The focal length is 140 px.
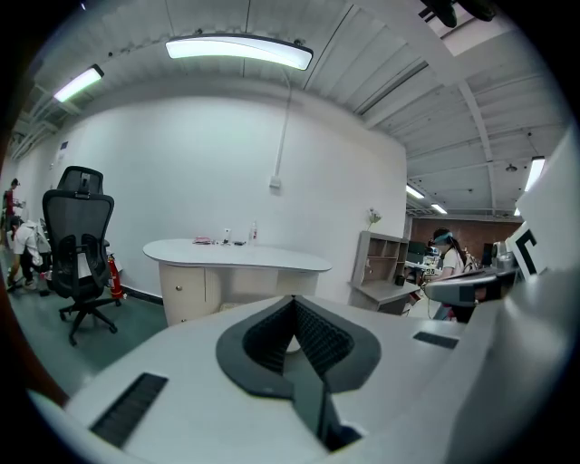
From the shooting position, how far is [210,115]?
94.0 cm

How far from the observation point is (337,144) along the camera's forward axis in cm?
130.8

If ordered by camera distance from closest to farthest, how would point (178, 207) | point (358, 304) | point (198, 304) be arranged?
1. point (198, 304)
2. point (178, 207)
3. point (358, 304)

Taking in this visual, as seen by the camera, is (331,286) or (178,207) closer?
(178,207)

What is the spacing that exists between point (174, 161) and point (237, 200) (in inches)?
27.32

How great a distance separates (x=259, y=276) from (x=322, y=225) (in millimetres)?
766

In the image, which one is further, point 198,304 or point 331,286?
point 331,286

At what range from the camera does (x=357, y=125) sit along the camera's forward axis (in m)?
1.374

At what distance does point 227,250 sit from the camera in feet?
2.752

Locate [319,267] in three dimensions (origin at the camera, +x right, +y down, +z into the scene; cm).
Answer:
(16.8, 21.8, 78.4)

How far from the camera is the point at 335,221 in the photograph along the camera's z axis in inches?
53.53

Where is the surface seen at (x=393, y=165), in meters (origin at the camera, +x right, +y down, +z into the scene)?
(1.482, -0.951, 1.591)

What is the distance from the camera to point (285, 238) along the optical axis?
48.37 inches

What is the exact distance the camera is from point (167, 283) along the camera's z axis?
523 millimetres

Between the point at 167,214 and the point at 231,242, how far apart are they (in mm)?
624

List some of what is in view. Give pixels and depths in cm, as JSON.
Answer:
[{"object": "table", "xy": [236, 256], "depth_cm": 75.6}]

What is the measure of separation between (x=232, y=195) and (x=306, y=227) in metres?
0.721

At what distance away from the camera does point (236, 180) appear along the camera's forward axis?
107.4 cm
